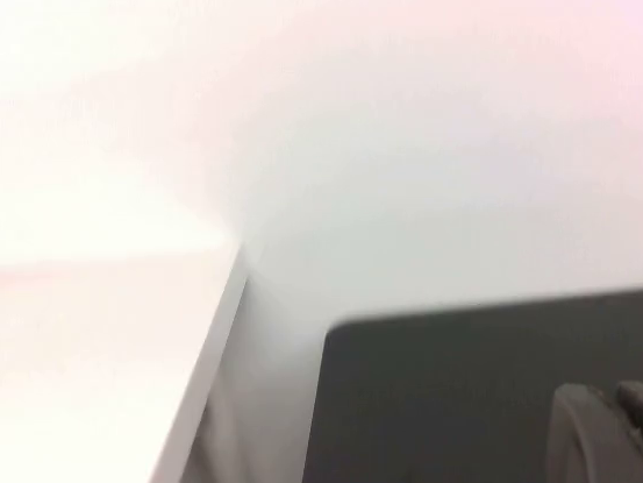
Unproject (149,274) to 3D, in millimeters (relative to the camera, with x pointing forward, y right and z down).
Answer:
(704, -170, 32)

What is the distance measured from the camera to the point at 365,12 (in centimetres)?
57.2

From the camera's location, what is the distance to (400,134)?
0.618 meters

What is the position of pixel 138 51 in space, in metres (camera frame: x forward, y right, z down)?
(0.591, -0.150, -0.156)

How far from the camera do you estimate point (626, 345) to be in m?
0.607

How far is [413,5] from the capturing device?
56.9 cm

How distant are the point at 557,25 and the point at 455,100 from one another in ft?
0.322

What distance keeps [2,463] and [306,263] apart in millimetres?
313

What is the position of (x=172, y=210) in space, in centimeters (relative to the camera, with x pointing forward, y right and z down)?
(65.9, -13.8, -2.9)

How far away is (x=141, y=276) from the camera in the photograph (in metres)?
0.701

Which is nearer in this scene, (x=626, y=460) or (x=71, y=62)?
(x=626, y=460)

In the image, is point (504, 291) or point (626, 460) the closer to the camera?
point (626, 460)

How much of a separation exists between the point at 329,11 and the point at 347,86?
6.2cm

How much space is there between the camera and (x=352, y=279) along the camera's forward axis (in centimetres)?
68.8

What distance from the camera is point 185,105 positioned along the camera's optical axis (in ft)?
2.002

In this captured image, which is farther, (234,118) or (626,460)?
(234,118)

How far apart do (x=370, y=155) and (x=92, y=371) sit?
0.293 meters

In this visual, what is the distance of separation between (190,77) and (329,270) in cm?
22.0

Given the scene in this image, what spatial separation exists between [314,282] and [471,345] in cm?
16.1

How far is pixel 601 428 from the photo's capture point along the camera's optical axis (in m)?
0.095

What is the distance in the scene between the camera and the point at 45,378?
0.558 metres
